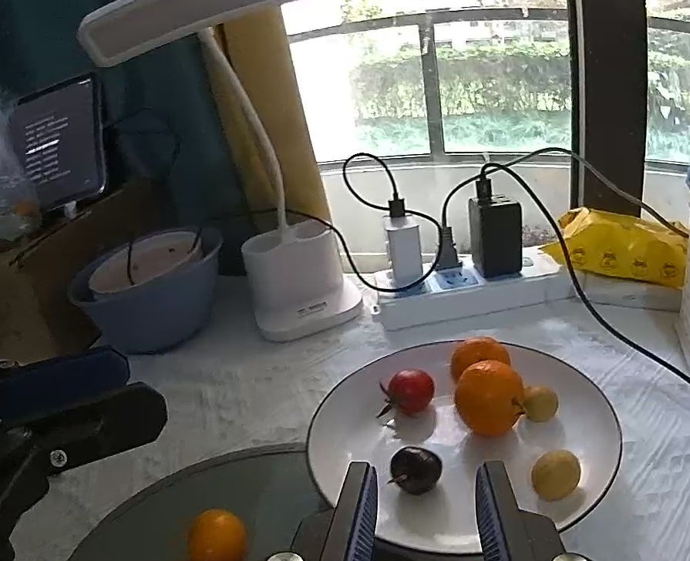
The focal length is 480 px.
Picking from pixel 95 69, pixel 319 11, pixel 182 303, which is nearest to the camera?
pixel 182 303

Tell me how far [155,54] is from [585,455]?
0.558 metres

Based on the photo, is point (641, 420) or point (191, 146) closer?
point (641, 420)

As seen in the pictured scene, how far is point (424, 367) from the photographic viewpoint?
31.9 centimetres

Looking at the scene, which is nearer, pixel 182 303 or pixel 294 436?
pixel 294 436

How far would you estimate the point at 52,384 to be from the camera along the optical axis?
0.466ft

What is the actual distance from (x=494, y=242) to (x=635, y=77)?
0.745ft

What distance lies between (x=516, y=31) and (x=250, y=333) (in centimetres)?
168.4

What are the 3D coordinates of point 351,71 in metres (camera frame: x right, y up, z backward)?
(-0.002, 0.885, -1.872)

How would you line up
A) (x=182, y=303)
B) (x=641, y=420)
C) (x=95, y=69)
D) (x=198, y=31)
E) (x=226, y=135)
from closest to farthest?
(x=641, y=420), (x=198, y=31), (x=182, y=303), (x=226, y=135), (x=95, y=69)

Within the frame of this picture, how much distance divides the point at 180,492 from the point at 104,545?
0.216 ft

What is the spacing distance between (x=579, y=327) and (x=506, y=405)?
0.496 ft

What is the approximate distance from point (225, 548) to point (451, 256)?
0.320m

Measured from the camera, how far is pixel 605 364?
1.014ft

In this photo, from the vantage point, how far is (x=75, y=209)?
51.0 cm

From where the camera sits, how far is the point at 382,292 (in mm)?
414

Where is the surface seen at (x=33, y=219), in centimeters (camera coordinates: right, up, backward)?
(-35.5, 8.2, -45.2)

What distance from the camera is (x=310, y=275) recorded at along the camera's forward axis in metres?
0.452

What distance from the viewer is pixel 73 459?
11.1 cm

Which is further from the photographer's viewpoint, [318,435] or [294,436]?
[294,436]

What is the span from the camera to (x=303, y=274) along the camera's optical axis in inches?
17.72

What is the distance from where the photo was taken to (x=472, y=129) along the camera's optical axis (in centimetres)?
184.5

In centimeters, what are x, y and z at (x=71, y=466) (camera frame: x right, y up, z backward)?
(-8.0, -4.8, -11.1)
